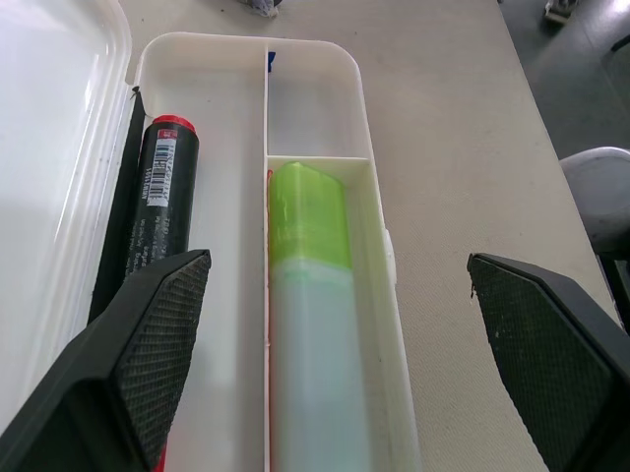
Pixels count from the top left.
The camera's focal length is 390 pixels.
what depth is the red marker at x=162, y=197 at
4.9 inches
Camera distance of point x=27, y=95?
4.6 inches
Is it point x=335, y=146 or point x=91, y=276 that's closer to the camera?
point x=91, y=276
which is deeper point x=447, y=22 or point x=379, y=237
point x=447, y=22
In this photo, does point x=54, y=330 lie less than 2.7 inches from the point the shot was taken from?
nope
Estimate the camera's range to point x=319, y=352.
4.5 inches
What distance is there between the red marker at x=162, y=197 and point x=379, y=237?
2.8 inches
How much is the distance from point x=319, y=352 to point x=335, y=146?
3.3 inches
